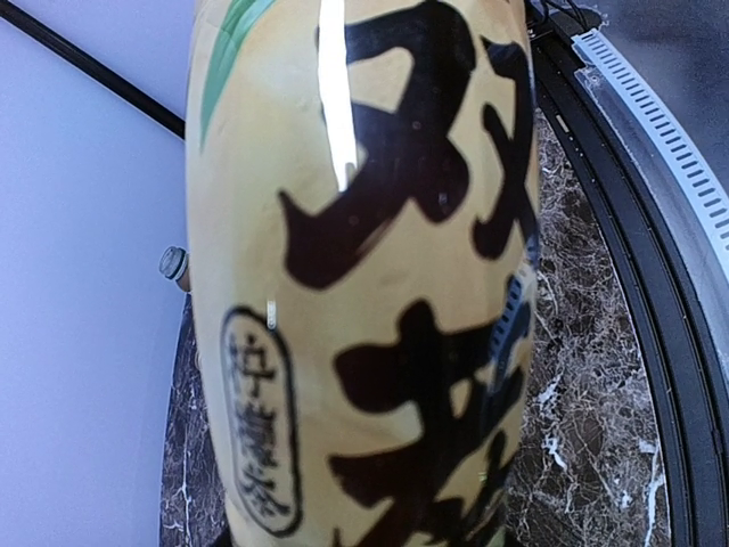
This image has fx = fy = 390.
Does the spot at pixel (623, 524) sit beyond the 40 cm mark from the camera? no
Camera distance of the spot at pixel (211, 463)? 49 cm
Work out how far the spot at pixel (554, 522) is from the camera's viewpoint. 23 cm
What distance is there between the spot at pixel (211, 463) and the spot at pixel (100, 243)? 47 cm
